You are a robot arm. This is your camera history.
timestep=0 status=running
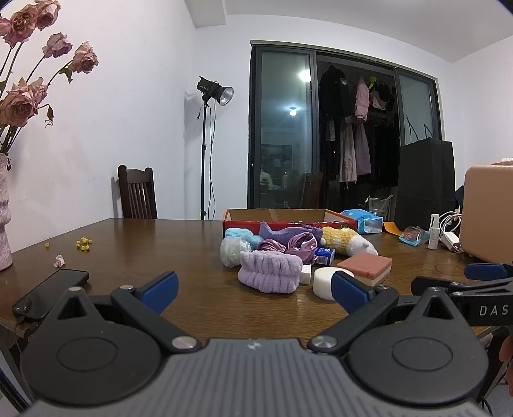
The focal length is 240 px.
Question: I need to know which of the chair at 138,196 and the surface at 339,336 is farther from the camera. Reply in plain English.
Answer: The chair at 138,196 is deeper.

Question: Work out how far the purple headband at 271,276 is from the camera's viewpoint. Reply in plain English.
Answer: The purple headband at 271,276 sits about 13.3 inches away.

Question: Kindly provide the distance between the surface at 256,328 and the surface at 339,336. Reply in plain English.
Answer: I get 8.2 inches.

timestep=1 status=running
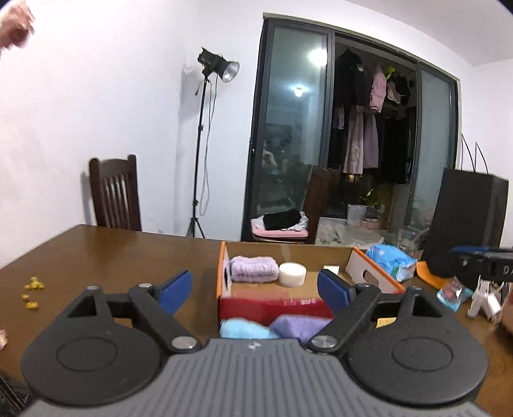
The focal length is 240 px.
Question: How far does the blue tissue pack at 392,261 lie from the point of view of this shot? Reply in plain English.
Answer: Maybe 21.0 inches.

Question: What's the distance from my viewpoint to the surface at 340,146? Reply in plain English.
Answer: About 123.9 inches.

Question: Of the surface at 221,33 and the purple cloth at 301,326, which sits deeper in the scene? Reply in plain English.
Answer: The surface at 221,33 is further away.

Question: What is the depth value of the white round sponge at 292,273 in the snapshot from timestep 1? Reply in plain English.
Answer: Roughly 19.1 inches.

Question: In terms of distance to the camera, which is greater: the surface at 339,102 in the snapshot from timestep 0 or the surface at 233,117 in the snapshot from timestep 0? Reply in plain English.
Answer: The farther one is the surface at 339,102 in the snapshot from timestep 0.

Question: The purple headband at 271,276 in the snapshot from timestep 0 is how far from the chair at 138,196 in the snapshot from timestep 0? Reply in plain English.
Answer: About 40.4 inches, straight-line.

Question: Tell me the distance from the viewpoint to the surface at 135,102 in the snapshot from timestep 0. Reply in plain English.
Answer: 41.6 inches from the camera.

